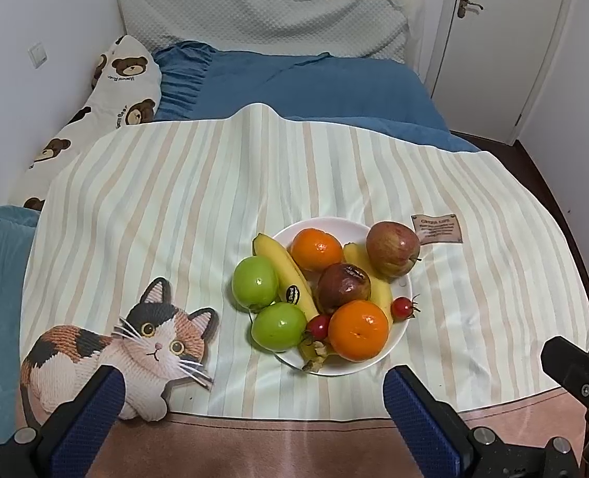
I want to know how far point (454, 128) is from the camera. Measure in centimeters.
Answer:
180.3 centimeters.
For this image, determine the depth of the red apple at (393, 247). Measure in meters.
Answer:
0.336 meters.
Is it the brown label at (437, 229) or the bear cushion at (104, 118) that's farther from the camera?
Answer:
The bear cushion.
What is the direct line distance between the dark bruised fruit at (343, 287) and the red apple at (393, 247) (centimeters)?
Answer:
7.0 centimeters.
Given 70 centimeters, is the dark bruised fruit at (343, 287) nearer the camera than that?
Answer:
Yes.
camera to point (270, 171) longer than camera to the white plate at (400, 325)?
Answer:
Yes.
